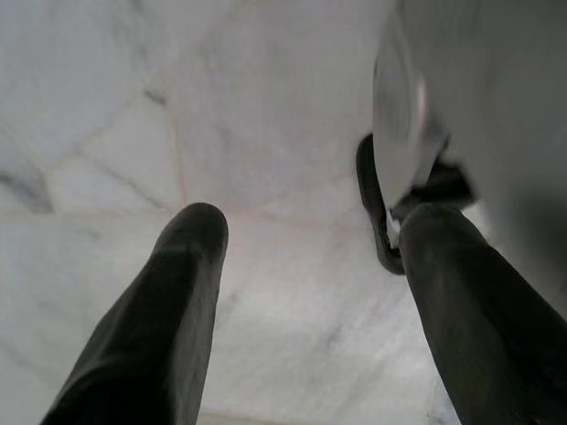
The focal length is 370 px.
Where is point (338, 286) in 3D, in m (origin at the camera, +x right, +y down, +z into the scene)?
(0.080, 0.106, 0.523)

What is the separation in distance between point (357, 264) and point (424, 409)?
0.25 meters

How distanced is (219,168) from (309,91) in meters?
0.16

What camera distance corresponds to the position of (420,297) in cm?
8.9

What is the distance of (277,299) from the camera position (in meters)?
0.53

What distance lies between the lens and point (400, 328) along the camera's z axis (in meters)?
0.52

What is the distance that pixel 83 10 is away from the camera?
19.33 inches

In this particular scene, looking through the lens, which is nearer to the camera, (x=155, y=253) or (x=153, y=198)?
(x=155, y=253)

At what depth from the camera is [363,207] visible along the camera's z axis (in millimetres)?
505

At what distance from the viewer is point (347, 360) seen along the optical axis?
0.54 metres

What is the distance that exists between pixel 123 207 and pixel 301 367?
1.143ft

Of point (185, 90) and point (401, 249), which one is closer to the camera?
point (401, 249)

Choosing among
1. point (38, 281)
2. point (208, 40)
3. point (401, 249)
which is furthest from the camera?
point (38, 281)

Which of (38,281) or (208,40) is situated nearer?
(208,40)

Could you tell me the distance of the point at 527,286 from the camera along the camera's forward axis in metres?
0.07

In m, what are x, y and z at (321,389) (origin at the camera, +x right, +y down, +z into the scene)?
(0.058, 0.265, 0.547)

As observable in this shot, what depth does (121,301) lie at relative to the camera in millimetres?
64

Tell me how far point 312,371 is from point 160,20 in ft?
1.75

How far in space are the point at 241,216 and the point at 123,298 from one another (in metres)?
0.46

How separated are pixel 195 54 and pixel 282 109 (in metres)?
0.14

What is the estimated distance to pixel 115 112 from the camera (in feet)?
1.67

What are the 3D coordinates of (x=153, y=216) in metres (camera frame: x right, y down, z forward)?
(-0.184, 0.006, 0.529)

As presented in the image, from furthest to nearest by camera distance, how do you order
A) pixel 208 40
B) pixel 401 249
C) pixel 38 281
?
pixel 38 281
pixel 208 40
pixel 401 249
